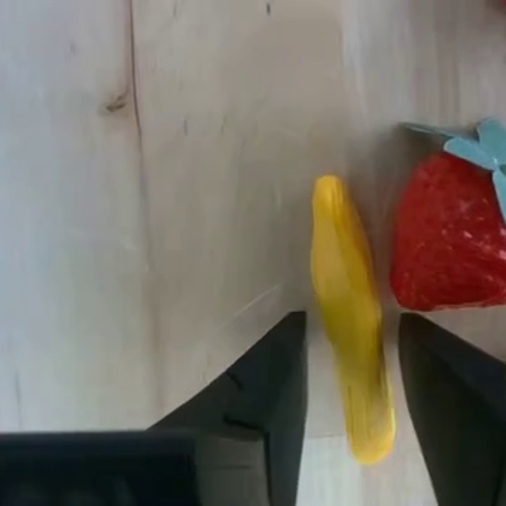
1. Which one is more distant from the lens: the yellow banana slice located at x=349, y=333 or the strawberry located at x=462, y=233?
The yellow banana slice
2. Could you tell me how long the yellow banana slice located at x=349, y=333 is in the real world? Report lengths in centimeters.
6.7 centimeters
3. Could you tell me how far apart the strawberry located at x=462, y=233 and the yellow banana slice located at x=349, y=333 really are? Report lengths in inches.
1.4 inches
